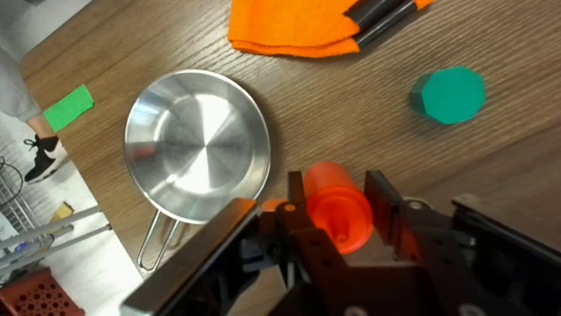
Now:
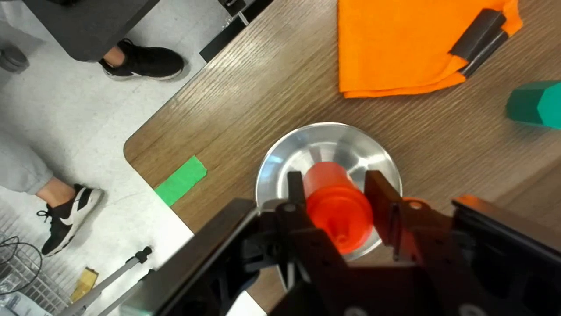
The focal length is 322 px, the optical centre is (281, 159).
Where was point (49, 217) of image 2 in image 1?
[35, 147]
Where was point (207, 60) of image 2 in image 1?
hidden
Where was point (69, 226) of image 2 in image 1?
[52, 160]
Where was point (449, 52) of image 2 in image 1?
[343, 13]
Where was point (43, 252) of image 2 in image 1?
[26, 178]
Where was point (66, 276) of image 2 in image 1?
[45, 206]
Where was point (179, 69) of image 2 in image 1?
hidden
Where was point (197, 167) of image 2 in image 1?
[84, 97]
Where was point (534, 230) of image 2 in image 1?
on the gripper
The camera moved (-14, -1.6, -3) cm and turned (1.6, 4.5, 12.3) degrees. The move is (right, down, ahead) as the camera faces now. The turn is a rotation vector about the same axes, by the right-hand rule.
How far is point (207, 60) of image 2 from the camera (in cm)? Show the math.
Same point in image 1: hidden, so can't triangulate
Depth ≈ 89.7 cm
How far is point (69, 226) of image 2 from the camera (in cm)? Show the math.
Same point in image 1: (52, 160)
Lens distortion: small
Corrected for the turn = (52, 160) rotated by (-1.6, -4.5, -12.3) degrees = (18, 224)
Parallax in x = 18 - 69 = -51 px
Pixels from centre = 18 - 281 = -263 px
Depth = (focal length * move right - pixels from centre * move ahead) / parallax = (322 * (-14) - (-263) * (-3)) / (-51) = (-4508 - 789) / (-51) = -5297 / (-51) = 103.9 cm
